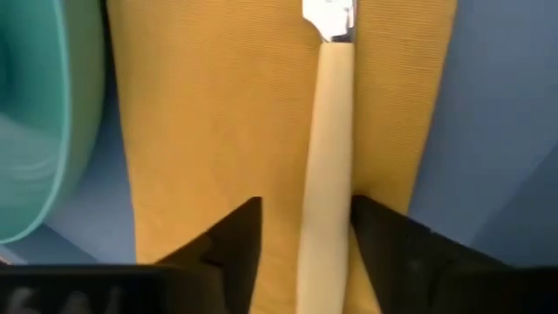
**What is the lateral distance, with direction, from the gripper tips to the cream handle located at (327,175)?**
0.4 centimetres to the right

